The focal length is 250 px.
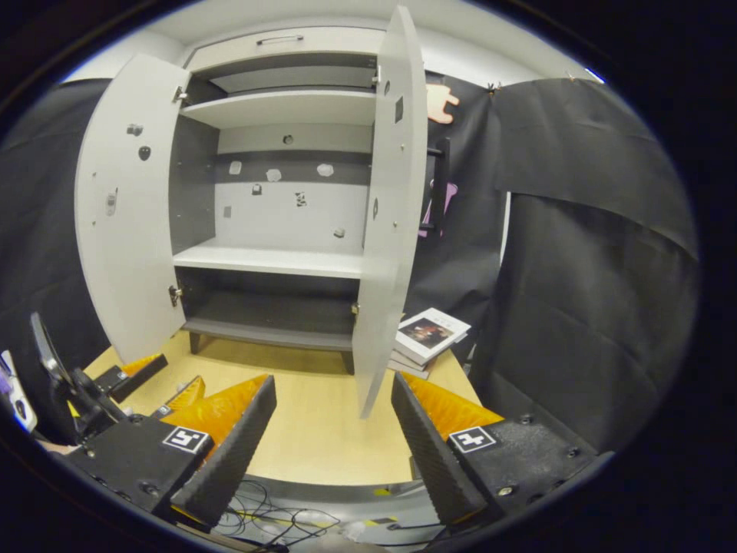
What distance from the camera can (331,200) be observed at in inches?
27.33

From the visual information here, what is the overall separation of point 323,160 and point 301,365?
692 mm

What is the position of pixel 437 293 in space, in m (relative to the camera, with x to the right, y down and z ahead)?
(0.333, 0.086, 1.139)

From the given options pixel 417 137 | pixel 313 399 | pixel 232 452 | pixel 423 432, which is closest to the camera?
pixel 232 452

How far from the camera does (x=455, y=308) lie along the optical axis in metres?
1.165

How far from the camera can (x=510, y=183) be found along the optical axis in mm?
852

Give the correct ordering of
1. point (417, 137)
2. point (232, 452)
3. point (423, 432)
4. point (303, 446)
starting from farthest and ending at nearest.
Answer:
point (303, 446)
point (417, 137)
point (423, 432)
point (232, 452)

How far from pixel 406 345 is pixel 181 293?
0.629m

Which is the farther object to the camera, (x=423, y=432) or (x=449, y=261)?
(x=449, y=261)

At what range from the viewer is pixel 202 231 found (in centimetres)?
57.8

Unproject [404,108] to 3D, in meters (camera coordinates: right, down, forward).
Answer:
(0.052, -0.221, 0.222)

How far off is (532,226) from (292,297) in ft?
3.090

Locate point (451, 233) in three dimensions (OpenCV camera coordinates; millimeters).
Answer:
(374, -216, 1035)

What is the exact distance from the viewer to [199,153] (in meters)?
0.471

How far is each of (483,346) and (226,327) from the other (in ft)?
3.704

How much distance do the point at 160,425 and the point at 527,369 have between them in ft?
3.691

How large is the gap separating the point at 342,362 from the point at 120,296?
2.040ft

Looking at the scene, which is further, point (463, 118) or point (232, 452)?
point (463, 118)

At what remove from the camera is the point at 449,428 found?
0.278ft

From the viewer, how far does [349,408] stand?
0.536 meters

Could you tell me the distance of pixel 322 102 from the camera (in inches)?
17.09

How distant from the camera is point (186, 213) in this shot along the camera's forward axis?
482 mm
